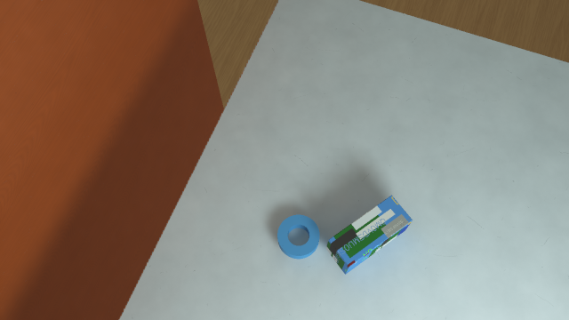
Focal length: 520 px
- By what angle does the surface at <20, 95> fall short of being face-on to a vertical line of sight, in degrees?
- 90 degrees
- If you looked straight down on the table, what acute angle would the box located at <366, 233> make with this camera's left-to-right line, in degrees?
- 35 degrees
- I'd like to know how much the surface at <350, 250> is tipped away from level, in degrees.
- 0 degrees
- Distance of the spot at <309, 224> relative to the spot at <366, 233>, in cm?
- 8.8 centimetres
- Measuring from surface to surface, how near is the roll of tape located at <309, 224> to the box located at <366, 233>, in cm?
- 1.3 centimetres
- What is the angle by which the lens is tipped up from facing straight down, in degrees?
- 24 degrees
